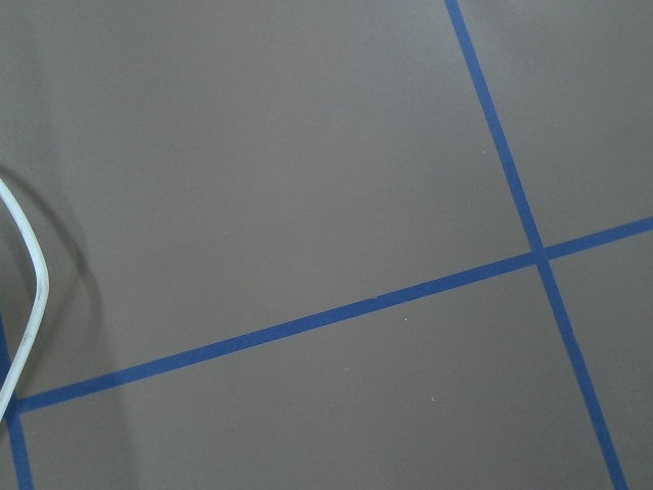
Q1. How far does the camera sit from the spot at (602,179)?
[A] 38.0 cm [B] 81.3 cm
A1. A

Q2. How far back from the lens is the spot at (172,259)?
[A] 35.2 cm [B] 55.4 cm
A2. A

Q3. What's the distance to the spot at (260,296) from the camera position?
[A] 234.4 cm [B] 35.2 cm [C] 66.2 cm [D] 124.6 cm
A3. B

